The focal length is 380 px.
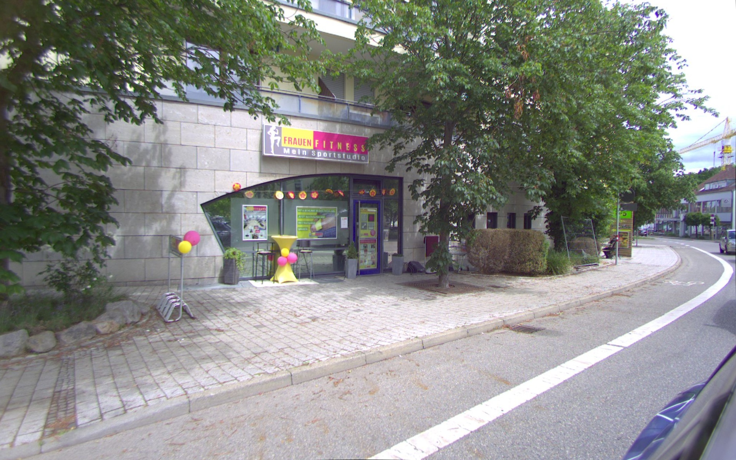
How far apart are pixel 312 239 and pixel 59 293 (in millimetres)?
5623

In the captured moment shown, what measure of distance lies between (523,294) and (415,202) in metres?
4.51

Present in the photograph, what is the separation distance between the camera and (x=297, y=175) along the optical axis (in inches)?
403

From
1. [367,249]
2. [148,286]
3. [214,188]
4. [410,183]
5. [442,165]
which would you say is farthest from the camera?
[367,249]

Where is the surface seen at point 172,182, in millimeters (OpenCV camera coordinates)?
(-4434, -971, 8858)

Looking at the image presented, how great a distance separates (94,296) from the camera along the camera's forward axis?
634cm

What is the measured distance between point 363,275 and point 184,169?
213 inches

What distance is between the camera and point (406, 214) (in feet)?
39.2

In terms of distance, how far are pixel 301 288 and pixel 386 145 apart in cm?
502

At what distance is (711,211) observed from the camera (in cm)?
5720

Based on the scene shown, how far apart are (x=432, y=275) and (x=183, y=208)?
22.8ft

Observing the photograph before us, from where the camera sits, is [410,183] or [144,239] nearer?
[144,239]

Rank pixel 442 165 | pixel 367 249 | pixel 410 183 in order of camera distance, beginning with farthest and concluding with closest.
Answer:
pixel 367 249
pixel 410 183
pixel 442 165

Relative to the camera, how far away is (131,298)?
7.10m

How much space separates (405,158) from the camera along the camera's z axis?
11845mm

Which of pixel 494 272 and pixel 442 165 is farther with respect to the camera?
pixel 494 272

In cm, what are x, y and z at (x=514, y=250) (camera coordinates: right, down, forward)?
(474, 74, 1192)

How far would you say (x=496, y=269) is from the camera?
39.1ft

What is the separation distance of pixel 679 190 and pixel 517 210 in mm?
23158

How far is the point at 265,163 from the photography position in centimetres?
972

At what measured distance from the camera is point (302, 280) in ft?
32.2

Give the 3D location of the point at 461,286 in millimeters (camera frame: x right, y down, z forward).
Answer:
(2495, 1473, 9627)

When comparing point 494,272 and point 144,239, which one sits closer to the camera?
point 144,239
